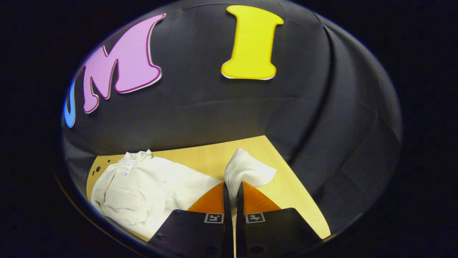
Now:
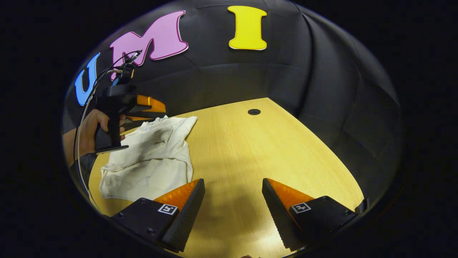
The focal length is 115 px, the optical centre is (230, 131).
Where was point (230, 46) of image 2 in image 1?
[223, 73]
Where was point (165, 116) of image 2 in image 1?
[148, 150]
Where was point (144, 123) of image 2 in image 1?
[127, 154]
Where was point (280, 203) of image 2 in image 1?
on the gripper
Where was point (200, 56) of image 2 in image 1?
[181, 88]
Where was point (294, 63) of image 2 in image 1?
[303, 95]
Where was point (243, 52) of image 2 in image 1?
[240, 83]
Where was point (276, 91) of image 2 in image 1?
[275, 128]
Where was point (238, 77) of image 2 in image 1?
[231, 116]
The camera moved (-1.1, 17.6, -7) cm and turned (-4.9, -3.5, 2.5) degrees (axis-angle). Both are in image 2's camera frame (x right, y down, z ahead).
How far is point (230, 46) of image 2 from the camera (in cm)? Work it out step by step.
Same point in image 1: (223, 73)
Lens distortion: too large to triangulate
Estimated depth ≈ 32.4 cm
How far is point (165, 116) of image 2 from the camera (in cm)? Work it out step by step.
Same point in image 1: (148, 150)
Lens distortion: too large to triangulate
Estimated depth ≈ 54.0 cm
